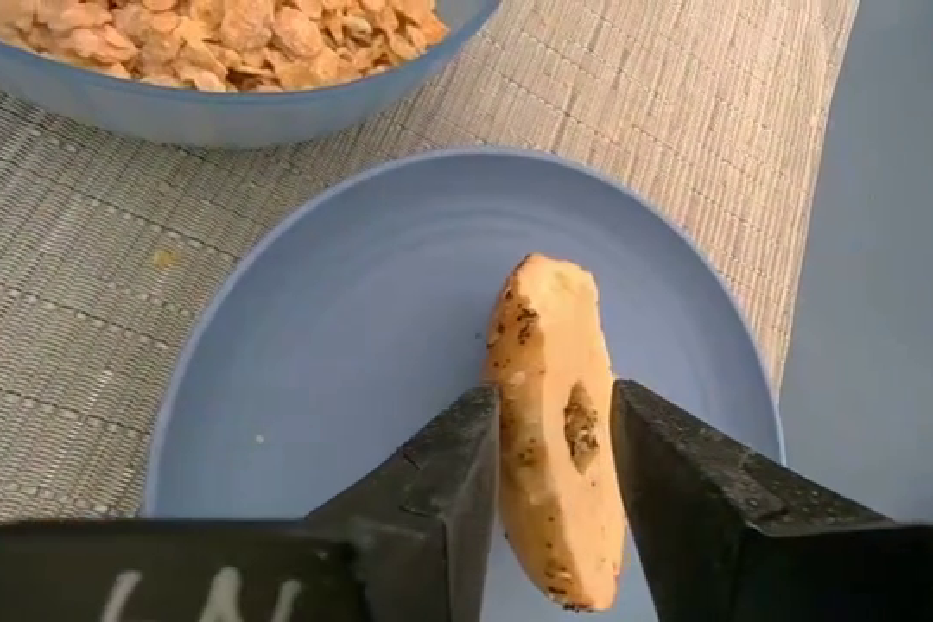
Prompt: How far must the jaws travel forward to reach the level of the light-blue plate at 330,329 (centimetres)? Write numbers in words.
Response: six centimetres

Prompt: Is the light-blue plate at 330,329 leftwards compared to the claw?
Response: yes

